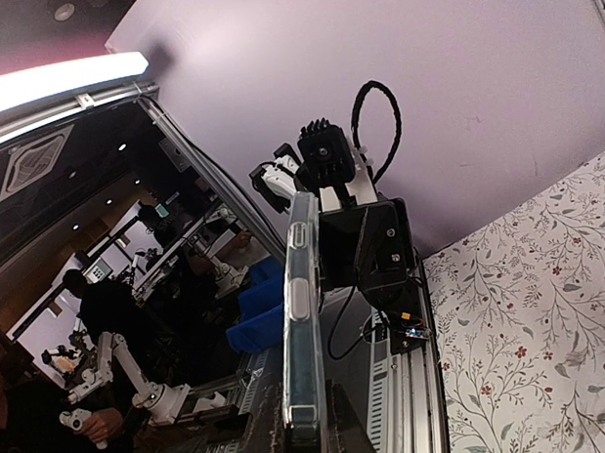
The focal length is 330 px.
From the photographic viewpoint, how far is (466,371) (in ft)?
1.45

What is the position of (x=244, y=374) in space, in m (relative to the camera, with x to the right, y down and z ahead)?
(-0.158, 0.406, 0.846)

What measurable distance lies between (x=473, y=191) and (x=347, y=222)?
578 mm

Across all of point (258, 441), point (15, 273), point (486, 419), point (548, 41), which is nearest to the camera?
point (258, 441)

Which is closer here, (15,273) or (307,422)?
(307,422)

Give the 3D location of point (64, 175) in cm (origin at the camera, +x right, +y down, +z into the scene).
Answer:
(-339.6, -73.5, 388.0)

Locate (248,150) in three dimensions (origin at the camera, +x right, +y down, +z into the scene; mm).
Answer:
(-126, -178, 766)

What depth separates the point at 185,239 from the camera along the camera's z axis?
86.0 centimetres

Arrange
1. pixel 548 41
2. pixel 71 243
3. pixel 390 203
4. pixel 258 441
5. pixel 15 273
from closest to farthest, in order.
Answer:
pixel 258 441 < pixel 390 203 < pixel 548 41 < pixel 15 273 < pixel 71 243

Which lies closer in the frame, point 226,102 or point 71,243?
point 226,102

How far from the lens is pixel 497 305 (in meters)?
0.50

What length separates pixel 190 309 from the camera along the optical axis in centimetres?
362.1

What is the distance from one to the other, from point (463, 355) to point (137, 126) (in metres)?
0.95

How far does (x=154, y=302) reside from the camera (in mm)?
3423

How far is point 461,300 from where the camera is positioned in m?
0.57

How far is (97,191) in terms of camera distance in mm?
4524

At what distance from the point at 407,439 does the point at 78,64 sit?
2.666ft

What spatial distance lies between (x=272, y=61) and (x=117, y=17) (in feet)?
8.04

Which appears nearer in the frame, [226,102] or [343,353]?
[343,353]

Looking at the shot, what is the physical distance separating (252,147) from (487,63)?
0.56m

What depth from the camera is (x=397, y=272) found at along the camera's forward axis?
0.849 ft

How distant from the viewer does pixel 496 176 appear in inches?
27.07

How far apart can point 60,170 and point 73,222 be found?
1004mm
